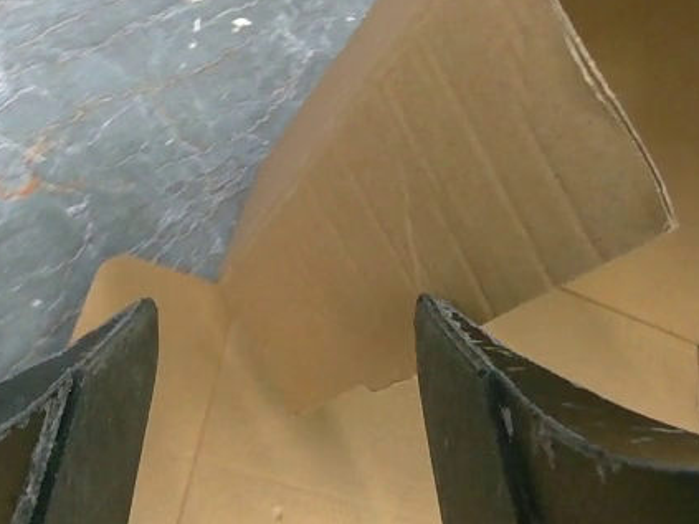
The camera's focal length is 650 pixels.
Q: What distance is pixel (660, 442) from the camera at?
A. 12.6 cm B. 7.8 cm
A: B
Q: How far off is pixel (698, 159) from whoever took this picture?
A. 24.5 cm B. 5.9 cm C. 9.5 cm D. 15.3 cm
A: A
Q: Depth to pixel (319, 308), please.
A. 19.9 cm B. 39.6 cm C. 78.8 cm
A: A
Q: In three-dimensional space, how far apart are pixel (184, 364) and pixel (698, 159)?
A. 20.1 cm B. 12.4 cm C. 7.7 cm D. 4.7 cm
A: A
